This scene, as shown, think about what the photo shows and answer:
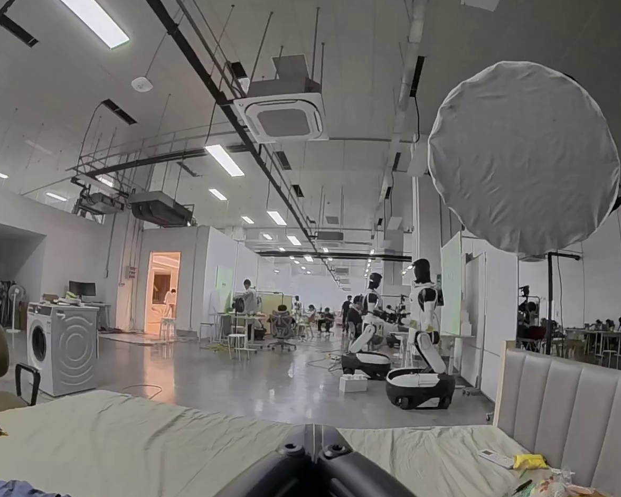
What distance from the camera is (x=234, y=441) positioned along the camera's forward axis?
34.13 inches

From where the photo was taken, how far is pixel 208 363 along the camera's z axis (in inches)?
180.96

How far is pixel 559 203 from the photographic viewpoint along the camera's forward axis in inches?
36.85

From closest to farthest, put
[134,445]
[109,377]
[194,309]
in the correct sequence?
[134,445] → [109,377] → [194,309]

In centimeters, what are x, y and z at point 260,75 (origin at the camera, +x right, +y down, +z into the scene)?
(-95.1, -336.1, 517.9)

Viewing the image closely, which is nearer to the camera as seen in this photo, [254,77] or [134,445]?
[134,445]

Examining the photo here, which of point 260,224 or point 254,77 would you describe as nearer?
point 254,77

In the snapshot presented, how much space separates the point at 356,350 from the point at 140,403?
11.296 ft

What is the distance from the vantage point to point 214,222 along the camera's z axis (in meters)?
8.163

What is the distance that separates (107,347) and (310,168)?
265.20 inches

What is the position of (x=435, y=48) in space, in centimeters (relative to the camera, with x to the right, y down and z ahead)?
(193.2, -327.9, 390.6)

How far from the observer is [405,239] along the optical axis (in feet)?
24.678

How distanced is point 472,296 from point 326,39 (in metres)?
4.560

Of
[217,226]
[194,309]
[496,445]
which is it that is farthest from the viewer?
[217,226]

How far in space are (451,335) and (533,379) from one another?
2.996m

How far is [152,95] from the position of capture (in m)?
5.381

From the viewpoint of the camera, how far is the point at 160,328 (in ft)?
20.804

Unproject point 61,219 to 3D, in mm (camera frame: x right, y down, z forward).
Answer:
(-6056, -989, 5723)

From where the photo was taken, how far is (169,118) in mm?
6113

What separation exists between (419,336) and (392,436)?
80.30 inches

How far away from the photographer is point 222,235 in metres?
7.859

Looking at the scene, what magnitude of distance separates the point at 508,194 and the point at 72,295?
11.796ft

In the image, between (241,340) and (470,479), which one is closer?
(470,479)
